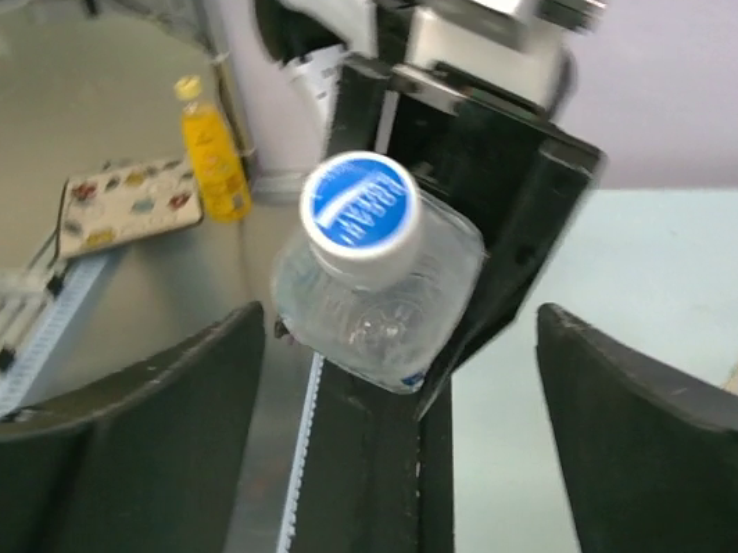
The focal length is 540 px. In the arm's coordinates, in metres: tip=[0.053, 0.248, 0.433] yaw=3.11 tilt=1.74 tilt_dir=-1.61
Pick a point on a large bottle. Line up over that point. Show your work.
Large bottle: at (375, 276)
Where the gripper would land: (399, 310)
Offset right in the picture: about -0.006 m
Offset up in the picture: about 0.002 m
Picture right, in the arm's axes = (cos(yaw), sin(yaw)) = (cos(3.11), sin(3.11)) = (-1.000, 0.032)
Picture up, in the arm's axes = (-sin(yaw), cos(yaw)) = (-0.032, -1.000)
Move = offset right * picture right + offset up * picture up = -0.006 * (-1.000, 0.032) + 0.002 * (-0.032, -1.000) = (0.006, -0.002) m
New position = tip + move = (0.053, 0.248) + (0.006, -0.002) = (0.059, 0.246) m
Length of the move = sqrt(0.006^2 + (-0.002)^2) = 0.006 m
Lined up before moving (within 0.02 m)? 0.006 < 0.02, so yes
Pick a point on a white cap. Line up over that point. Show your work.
White cap: at (359, 200)
Where the gripper would land: (399, 310)
Offset right in the picture: about -0.008 m
Offset up in the picture: about 0.007 m
Picture right, in the arm's axes = (cos(yaw), sin(yaw)) = (cos(3.11), sin(3.11)) = (-1.000, 0.032)
Picture up, in the arm's axes = (-sin(yaw), cos(yaw)) = (-0.032, -1.000)
Move = offset right * picture right + offset up * picture up = -0.008 * (-1.000, 0.032) + 0.007 * (-0.032, -1.000) = (0.008, -0.007) m
New position = tip + move = (0.053, 0.248) + (0.008, -0.007) = (0.061, 0.241) m
Length of the move = sqrt(0.008^2 + (-0.007)^2) = 0.011 m
Lined up before moving (within 0.02 m)? 0.011 < 0.02, so yes
